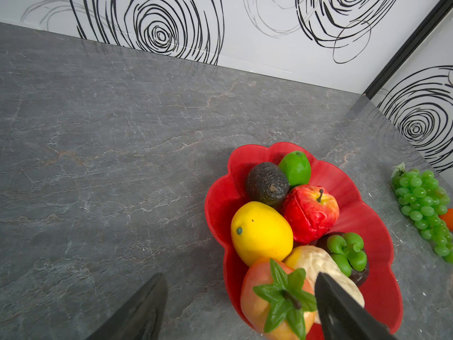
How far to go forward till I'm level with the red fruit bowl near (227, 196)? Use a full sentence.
The red fruit bowl near (227, 196) lies ahead of the gripper tips, along the gripper axis, by 5.6 inches.

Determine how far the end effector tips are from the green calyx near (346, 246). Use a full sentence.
The Euclidean distance from the gripper fingertips to the green calyx near (346, 246) is 7.0 inches.

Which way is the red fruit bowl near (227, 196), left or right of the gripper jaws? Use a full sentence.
Compared with the jaws, the red fruit bowl near (227, 196) is off to the left.

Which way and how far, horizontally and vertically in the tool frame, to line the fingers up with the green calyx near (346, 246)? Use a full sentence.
To center the green calyx near (346, 246) on the tool axis, the gripper moves 4.8 inches right and 3.2 inches down.

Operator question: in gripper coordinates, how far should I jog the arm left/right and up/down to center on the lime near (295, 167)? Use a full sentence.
The sideways and vertical offset from the gripper's axis to the lime near (295, 167) is 3.1 inches right and 1.0 inches down.

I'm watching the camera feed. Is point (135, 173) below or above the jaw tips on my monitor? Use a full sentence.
Point (135, 173) appears above the jaw tips in the picture.

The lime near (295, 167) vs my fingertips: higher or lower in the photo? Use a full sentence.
The lime near (295, 167) is higher in the photo.

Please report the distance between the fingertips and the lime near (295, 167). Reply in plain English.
Straight-line range from the fingertips to the lime near (295, 167): 7.8 inches.

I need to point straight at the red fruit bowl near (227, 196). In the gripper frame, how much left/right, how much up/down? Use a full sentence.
Aligning the claw with the red fruit bowl near (227, 196) in the end effector's frame takes 0.6 inches left and 1.8 inches down.

